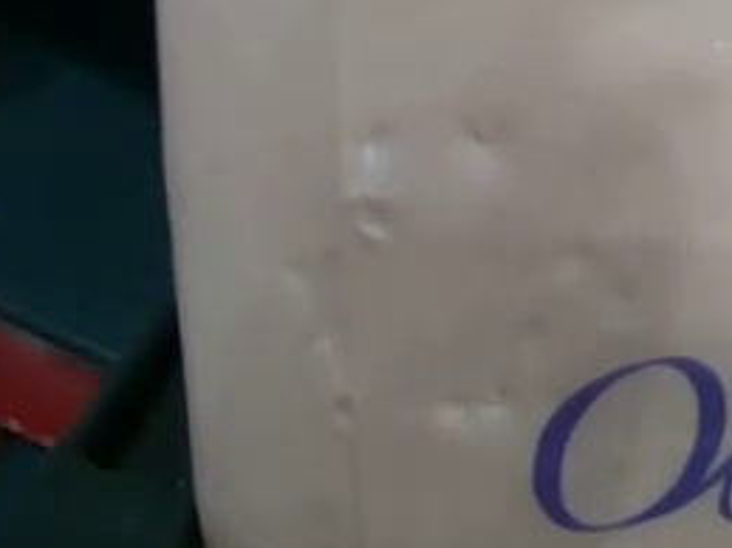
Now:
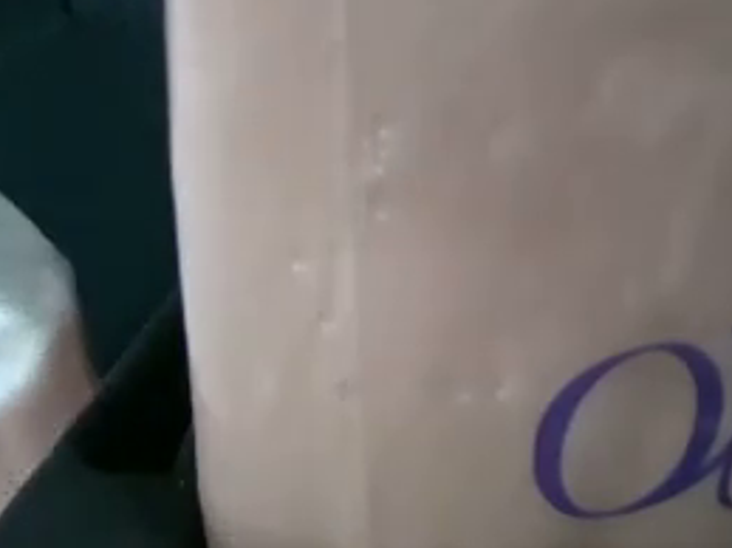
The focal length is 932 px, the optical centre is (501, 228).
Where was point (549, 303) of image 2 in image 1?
moved
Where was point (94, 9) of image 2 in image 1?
out of view
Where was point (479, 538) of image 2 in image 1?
moved
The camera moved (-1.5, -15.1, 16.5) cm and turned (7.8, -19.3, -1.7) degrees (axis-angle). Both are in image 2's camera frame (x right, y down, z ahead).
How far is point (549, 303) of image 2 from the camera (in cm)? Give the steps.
Same point in image 1: it moved, so can't triangulate
Depth ≈ 6.5 cm
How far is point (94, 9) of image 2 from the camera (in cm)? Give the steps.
Same point in image 1: out of view, so can't triangulate
Depth ≈ 55.9 cm
